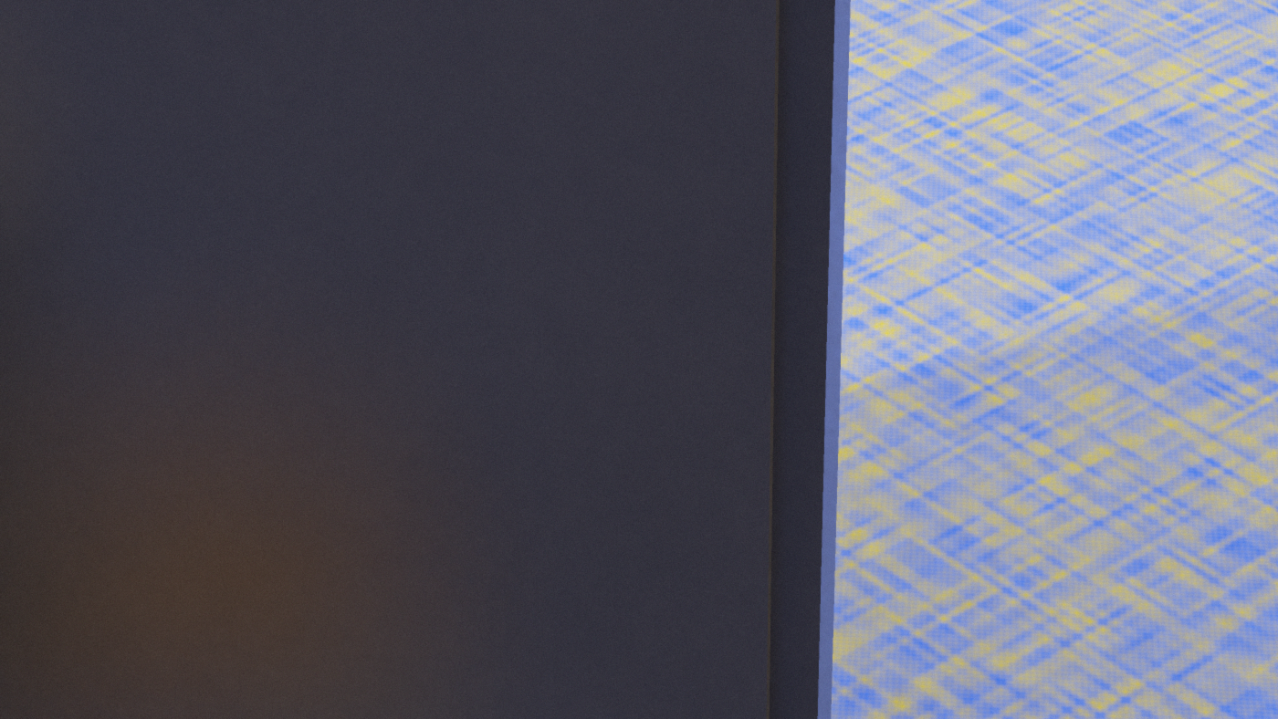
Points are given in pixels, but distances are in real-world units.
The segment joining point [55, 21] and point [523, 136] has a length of 6 centimetres.
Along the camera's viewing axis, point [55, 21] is 45 centimetres out.
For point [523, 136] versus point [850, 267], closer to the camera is point [523, 136].
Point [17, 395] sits 48 centimetres from the camera.
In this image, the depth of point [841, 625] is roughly 102 centimetres.
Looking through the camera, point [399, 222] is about 46 centimetres away.
